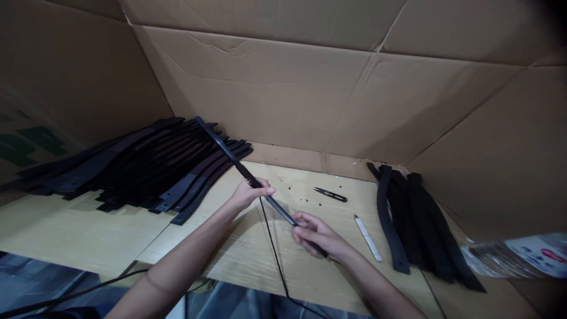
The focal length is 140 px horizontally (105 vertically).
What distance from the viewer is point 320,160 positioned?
23.07 inches

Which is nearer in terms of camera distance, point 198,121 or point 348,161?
point 198,121

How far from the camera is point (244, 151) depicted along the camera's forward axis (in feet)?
1.869

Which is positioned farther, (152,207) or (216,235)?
(152,207)

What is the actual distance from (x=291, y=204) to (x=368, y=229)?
203 mm

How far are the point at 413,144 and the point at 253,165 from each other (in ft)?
2.050

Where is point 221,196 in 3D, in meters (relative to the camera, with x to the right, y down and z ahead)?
(-0.174, 0.137, 0.398)

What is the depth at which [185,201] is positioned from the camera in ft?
1.126

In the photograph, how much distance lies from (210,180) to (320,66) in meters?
0.569

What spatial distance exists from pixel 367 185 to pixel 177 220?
22.39 inches

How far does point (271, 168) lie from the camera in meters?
0.510

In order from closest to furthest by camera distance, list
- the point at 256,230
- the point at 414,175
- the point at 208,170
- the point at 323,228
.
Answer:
the point at 323,228 → the point at 256,230 → the point at 208,170 → the point at 414,175

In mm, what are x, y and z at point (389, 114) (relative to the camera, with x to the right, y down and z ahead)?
(364, -207, 469)

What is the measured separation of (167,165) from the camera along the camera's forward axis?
15.04 inches

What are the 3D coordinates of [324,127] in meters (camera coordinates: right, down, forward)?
(0.167, -0.173, 0.546)

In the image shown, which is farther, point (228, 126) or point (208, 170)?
point (228, 126)

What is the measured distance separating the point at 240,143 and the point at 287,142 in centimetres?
20.4

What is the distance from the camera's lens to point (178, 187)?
1.210 ft

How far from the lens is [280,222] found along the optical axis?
0.338m

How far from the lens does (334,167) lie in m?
0.554

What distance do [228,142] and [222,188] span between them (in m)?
0.262

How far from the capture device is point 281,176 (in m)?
0.476

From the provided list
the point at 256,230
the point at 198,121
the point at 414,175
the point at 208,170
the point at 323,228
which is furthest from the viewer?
the point at 414,175
